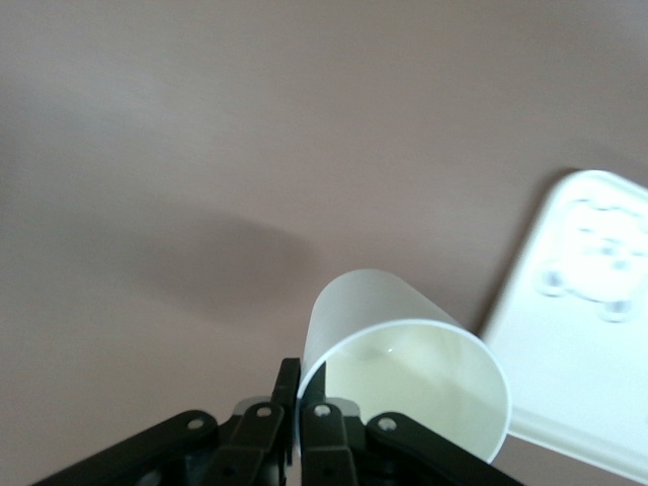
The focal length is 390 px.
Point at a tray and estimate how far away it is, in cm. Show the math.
Location: (587, 324)
Endpoints: (565, 178), (565, 454)
Span in pixels = 454 - 178 = 276 px
True span: about 23.2 cm
Depth = focal length * true span / span in pixels = 390 * 23.2 / 276 = 32.8 cm
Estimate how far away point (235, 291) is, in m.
0.302
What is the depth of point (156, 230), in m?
0.292
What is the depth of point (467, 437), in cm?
14.9
